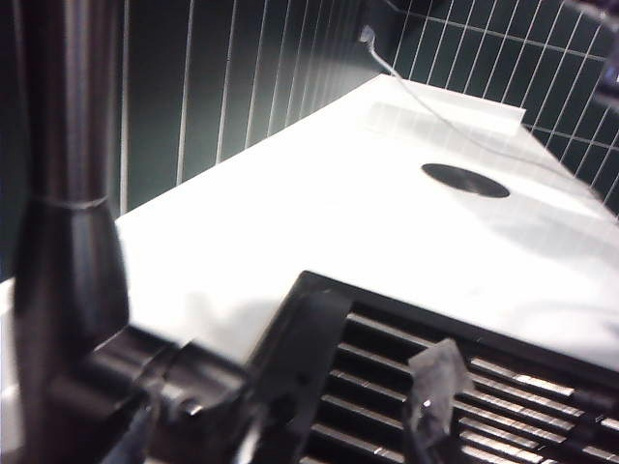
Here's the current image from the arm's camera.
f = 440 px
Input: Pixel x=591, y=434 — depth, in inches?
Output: 13.4 in
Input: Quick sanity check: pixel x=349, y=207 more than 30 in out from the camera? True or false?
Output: false
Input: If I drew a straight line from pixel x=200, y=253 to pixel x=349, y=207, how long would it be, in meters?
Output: 0.243 m
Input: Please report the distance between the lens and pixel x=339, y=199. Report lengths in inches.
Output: 23.8 in
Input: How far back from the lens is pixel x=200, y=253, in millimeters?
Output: 402 mm
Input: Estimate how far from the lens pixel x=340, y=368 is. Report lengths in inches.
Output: 15.1 in
